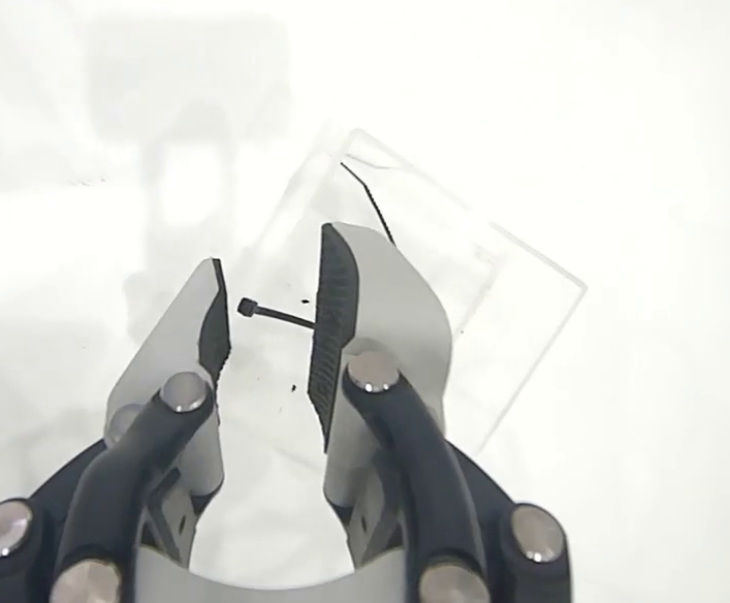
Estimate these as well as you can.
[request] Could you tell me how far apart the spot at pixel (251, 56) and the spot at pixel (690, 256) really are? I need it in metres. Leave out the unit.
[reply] 0.212
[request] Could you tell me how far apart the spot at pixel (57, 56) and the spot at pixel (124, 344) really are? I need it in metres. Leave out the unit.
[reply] 0.105
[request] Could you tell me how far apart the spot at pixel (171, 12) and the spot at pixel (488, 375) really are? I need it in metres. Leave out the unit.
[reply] 0.189
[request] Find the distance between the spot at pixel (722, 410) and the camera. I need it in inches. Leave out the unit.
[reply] 10.6
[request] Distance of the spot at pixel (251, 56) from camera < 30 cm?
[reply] yes
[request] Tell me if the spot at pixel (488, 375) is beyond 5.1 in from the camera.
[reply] yes
